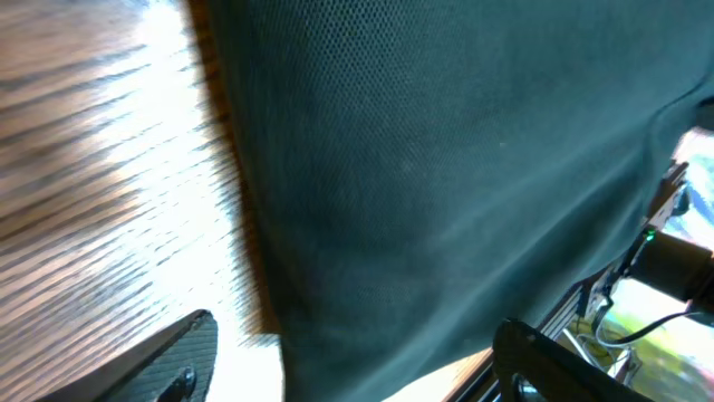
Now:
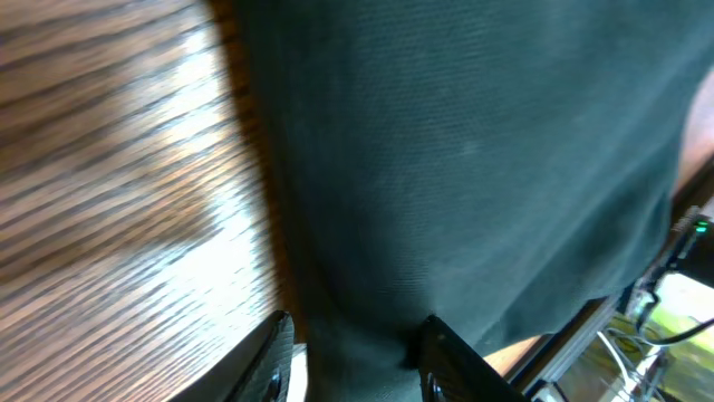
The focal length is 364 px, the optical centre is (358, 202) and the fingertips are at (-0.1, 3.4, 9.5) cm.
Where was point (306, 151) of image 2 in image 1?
[276, 168]
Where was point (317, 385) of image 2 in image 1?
[291, 374]
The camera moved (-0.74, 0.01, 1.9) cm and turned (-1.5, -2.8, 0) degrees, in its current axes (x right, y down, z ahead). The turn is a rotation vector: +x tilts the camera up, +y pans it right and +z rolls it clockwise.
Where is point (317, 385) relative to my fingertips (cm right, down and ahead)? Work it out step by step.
Same point in image 1: (291, 374)
Lens distortion: small
Corrected for the turn = (291, 374) rotated by (1.5, 2.8, 0) degrees = (310, 361)
Parallax in y = 361 - 385 = -24 px
Pixels from centre = 361 - 202 = 159 px
Depth = (focal length × move down - pixels from centre × move ahead) / parallax = (364 × 0.01 - 159 × 1.9) / (-24) = (3.64 - 302.1) / (-24) = -298.46 / (-24) = 12.4 cm
Right of the camera = (x - centre x) × depth / focal length = (317 - 358) × 12.4 / 364 = -1.4 cm
Down from the camera = (y - centre y) × depth / focal length = (385 - 202) × 12.4 / 364 = 6.2 cm
Offset = (right, down, depth) - fingertips = (-1.4, 6.2, 12.4) - (-0.1, 3.4, 9.5) = (-1.3, 2.8, 2.9) cm
Between the fingers? no
